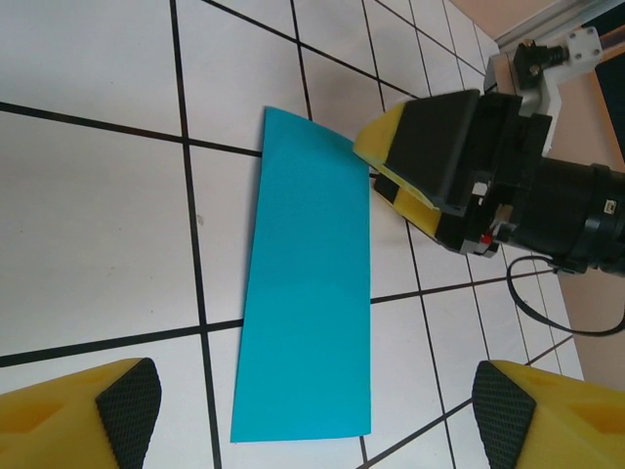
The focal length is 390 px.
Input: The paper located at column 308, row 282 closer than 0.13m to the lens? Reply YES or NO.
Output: NO
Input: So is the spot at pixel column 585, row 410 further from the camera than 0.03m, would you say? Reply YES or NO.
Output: YES
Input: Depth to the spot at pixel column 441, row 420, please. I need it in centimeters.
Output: 30.6cm or so.
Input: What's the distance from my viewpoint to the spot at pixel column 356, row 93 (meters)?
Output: 0.331m.
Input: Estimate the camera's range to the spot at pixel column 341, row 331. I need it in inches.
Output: Depth: 9.9in.
